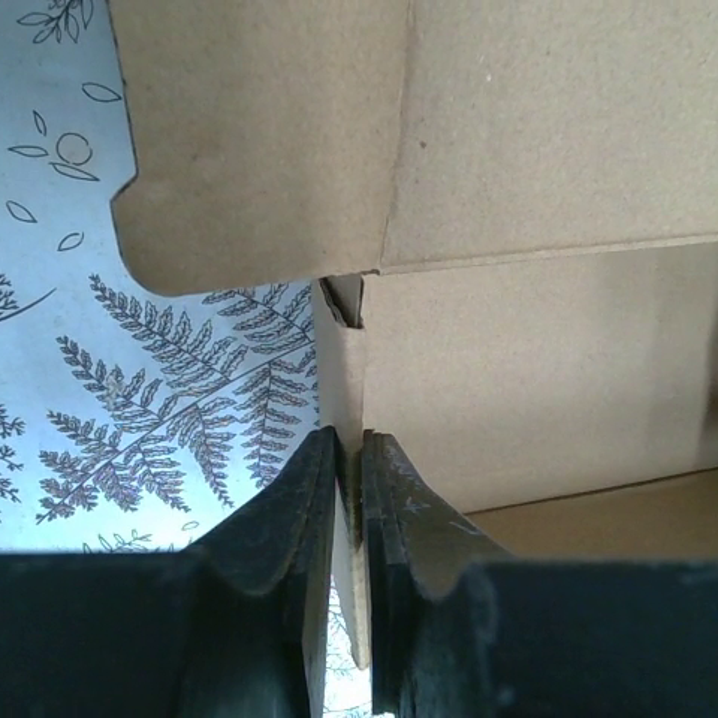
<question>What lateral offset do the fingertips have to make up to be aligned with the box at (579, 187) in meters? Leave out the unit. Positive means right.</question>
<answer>0.041</answer>
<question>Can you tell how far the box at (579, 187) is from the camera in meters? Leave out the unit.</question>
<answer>0.116</answer>
